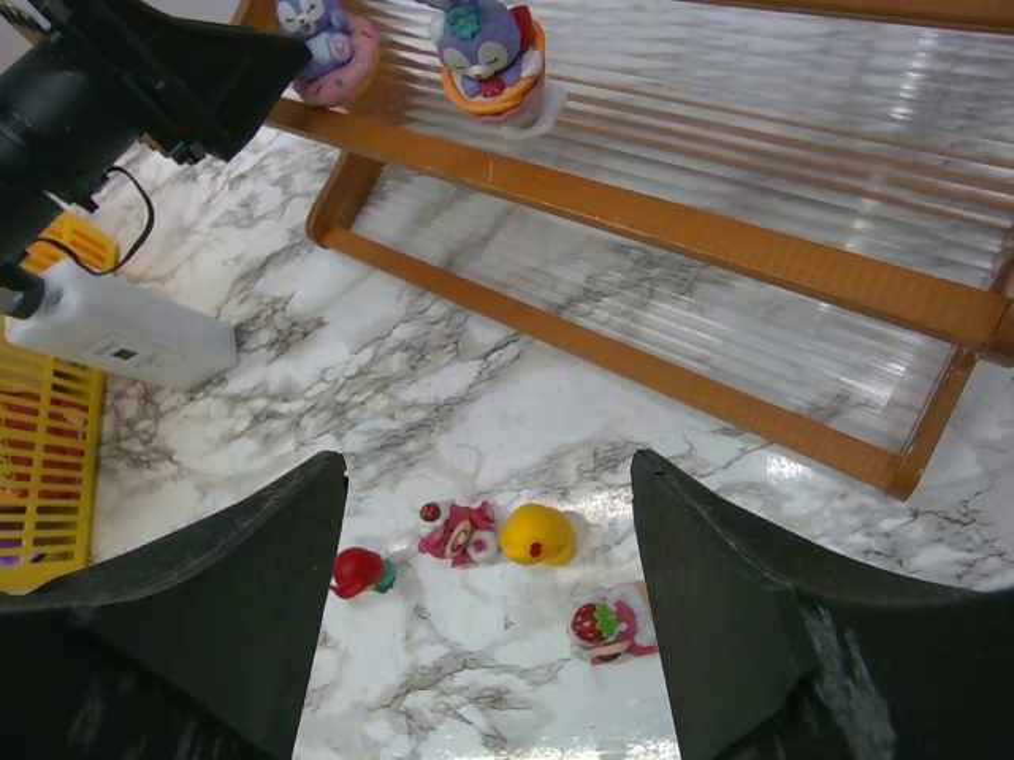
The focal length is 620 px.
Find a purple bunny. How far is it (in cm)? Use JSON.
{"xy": [484, 38], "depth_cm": 26.1}
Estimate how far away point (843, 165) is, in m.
0.406
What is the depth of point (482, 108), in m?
0.288
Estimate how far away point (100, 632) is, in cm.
6.0
